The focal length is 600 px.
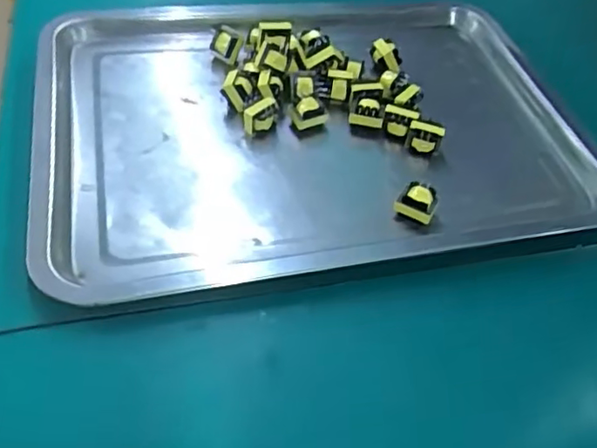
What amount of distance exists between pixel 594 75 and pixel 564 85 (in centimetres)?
7.7

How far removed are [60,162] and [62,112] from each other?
0.162ft

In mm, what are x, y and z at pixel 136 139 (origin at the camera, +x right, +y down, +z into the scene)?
(-114, -60, 428)

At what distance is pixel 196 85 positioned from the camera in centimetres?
46.9

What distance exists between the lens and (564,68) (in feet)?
4.844

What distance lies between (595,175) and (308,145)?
0.202 metres

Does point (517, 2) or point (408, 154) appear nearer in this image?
point (408, 154)

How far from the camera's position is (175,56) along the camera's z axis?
490 millimetres

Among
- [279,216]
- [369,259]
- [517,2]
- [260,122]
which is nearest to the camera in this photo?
[369,259]

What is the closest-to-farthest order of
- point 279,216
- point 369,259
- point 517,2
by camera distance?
point 369,259 → point 279,216 → point 517,2

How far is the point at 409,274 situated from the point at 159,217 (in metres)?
0.160

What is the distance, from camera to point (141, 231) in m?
0.375

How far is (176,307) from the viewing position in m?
0.339

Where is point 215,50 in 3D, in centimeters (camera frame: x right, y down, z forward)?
(-6.6, -13.7, 48.3)

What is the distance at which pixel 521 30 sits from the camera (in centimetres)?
145.5

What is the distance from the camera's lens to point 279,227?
0.385 metres

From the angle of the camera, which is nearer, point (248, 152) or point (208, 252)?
point (208, 252)

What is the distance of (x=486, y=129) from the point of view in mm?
466

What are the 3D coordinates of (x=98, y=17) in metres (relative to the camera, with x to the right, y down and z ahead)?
(-0.158, -0.163, 0.485)

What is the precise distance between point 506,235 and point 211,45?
271mm

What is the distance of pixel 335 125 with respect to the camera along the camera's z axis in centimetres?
45.0

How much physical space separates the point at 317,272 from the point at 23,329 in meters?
0.162

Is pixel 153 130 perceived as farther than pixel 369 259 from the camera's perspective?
Yes
